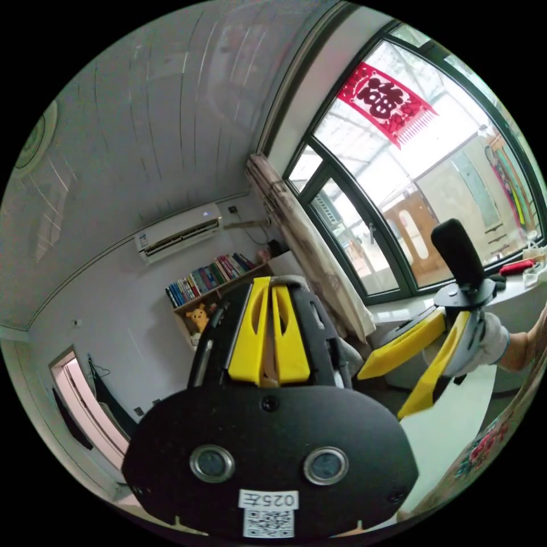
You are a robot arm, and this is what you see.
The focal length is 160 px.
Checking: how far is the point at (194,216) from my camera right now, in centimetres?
187.1 centimetres
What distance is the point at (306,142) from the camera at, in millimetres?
1527 millimetres
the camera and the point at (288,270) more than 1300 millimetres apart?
yes
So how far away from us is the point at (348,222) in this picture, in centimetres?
177.1 centimetres
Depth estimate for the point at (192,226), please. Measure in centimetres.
183.6 centimetres
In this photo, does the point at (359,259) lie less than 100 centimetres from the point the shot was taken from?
no
